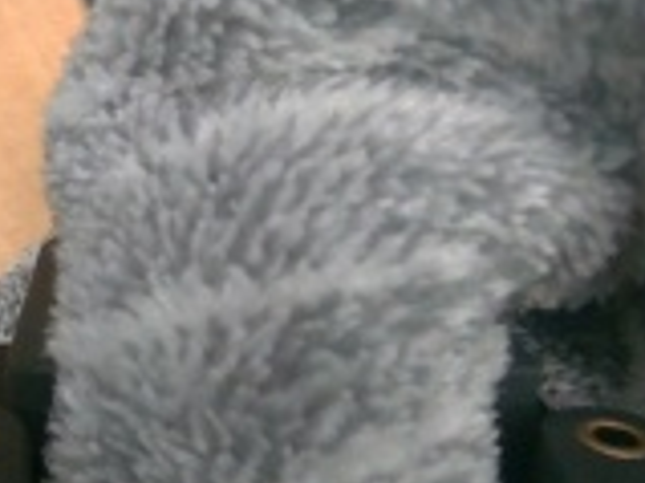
### Looking at this photo, what's the depth of the spot at (x=95, y=152) in metres? Roughly is fine.
0.08

### Please estimate how far the spot at (x=115, y=363) lies from the spot at (x=95, y=152). (Unit: metres) Roughly is fine.
0.02

### What's the as-the-crow-flies distance from the spot at (x=50, y=391) to the spot at (x=334, y=83) in metres? Roughly is fine.
0.04

### i need the depth for the spot at (x=375, y=221)
(Unit: metres) Roughly is fine.
0.07

### What's the camera depth reading for the spot at (x=50, y=391) in metres? Roughly is fine.
0.07

